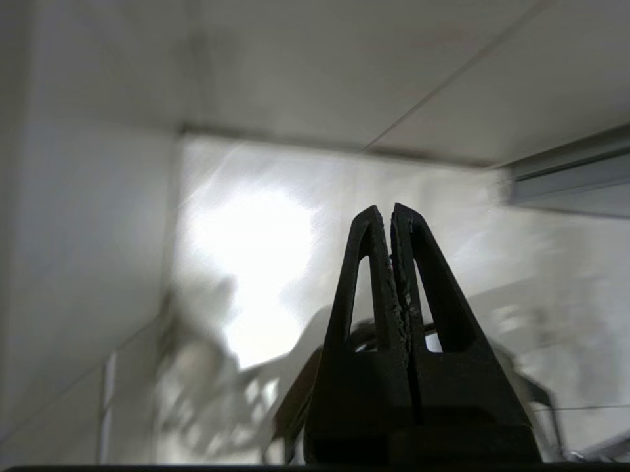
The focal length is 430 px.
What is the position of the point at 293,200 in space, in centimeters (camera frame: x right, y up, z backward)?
(-4.8, 8.2, -99.8)

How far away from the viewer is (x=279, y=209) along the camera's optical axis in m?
0.993

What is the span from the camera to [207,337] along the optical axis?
974mm

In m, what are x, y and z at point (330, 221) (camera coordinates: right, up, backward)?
(0.037, 0.034, -1.012)

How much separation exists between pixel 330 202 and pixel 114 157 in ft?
2.000

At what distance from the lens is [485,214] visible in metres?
1.069

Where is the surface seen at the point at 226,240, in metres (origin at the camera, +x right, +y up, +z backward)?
(-0.197, -0.010, -0.977)

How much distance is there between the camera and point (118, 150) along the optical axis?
0.462 m

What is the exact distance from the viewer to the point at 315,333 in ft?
3.320

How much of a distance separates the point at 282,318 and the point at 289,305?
3.4cm

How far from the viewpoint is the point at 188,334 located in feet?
3.174

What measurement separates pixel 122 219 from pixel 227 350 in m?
0.557

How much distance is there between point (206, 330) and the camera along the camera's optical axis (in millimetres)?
973

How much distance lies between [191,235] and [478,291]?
70.8 centimetres

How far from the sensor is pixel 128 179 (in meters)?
0.505

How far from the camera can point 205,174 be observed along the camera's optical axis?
0.965 metres
